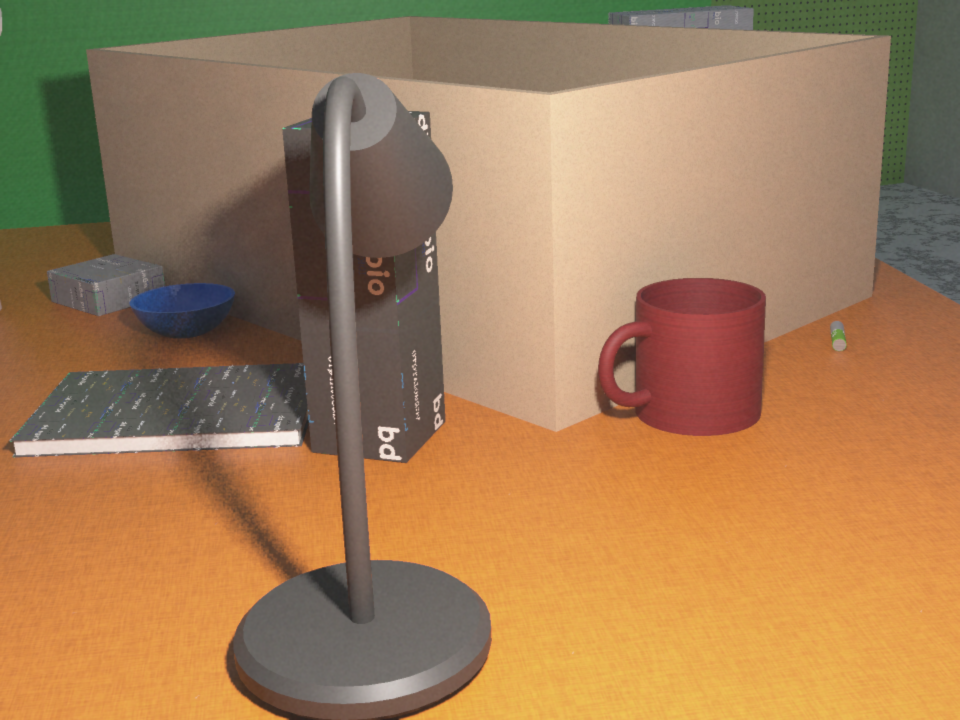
Quick one: depth of the book located at (169,411)? (in centimetres) -> 84.3 cm, roughly.
In this image, which is closer: the battery located at (838,336) or the box located at (103,283)? -> Going with the battery.
Camera-wise, point (740,370) or the bowl located at (183,301), which is closer? -> It looks like point (740,370) is nearer.
The box located at (103,283) and the book located at (169,411): distance? (in centimetres) -> Around 30.1 cm, point to point.
I'd like the distance from the camera to point (253,322). (in centimetres) -> The camera is 106.3 cm from point (253,322).
